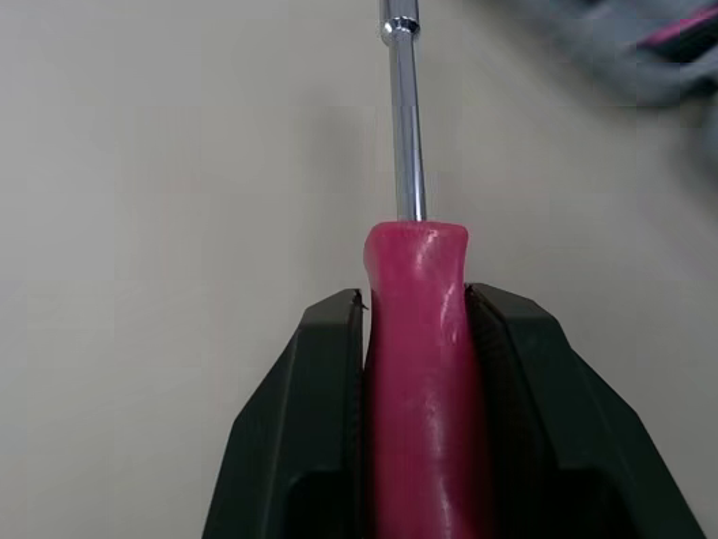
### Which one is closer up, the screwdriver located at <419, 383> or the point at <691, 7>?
The screwdriver located at <419, 383>

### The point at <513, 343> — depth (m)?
0.071 metres

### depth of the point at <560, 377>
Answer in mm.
65 millimetres

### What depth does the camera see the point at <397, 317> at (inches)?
3.2 inches

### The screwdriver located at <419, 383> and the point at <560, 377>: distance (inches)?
0.8 inches

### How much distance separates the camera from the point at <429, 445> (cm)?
7.1 centimetres

